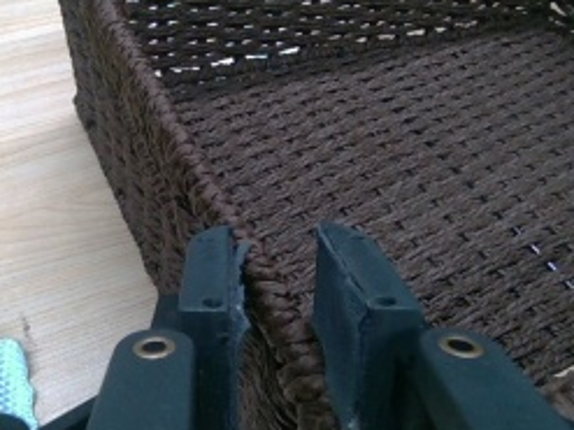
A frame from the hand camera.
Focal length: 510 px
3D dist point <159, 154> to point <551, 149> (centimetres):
26.0
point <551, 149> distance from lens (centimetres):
32.7
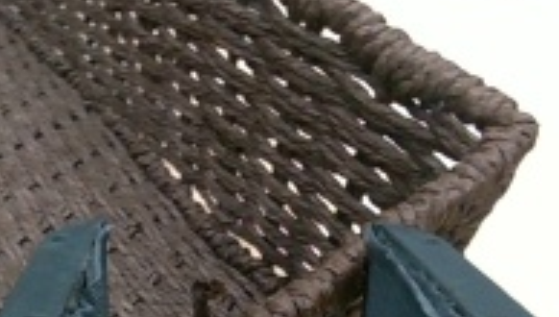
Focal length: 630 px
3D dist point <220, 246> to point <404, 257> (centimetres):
15.6
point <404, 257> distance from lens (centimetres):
9.4
